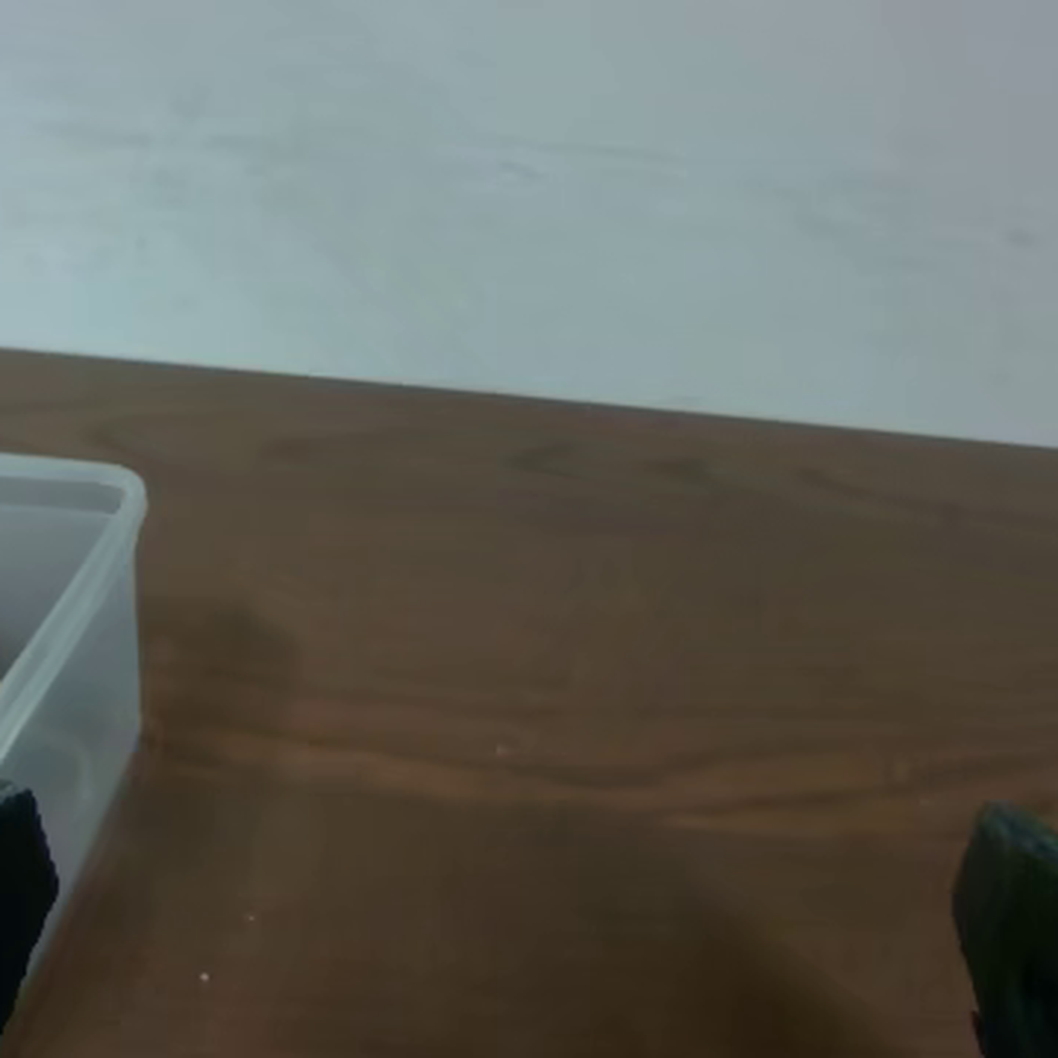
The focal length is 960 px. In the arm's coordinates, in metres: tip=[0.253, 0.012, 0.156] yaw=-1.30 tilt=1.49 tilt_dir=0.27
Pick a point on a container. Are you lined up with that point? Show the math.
Container: pixel (10, 527)
Where the gripper would land if it went straight down: below the image
Error right in the image ≈ -0.150 m
Error up in the image ≈ 0.194 m
Image right, in the arm's axes = (cos(yaw), sin(yaw)) = (cos(-1.30), sin(-1.30)) = (0.267, -0.964)
Image up, in the arm's axes = (-sin(yaw), cos(yaw)) = (0.964, 0.267)
Move = error right · image right + error up · image up = -0.150 · (0.267, -0.964) + 0.194 · (0.964, 0.267) = (0.147, 0.196) m
Target = tip + move = (0.253, 0.012) + (0.147, 0.196) = (0.400, 0.208) m
Length of the move = √(0.147² + 0.196²) = 0.245 m
Lined up (within 0.02 m)? 0.245 ≥ 0.02, so no
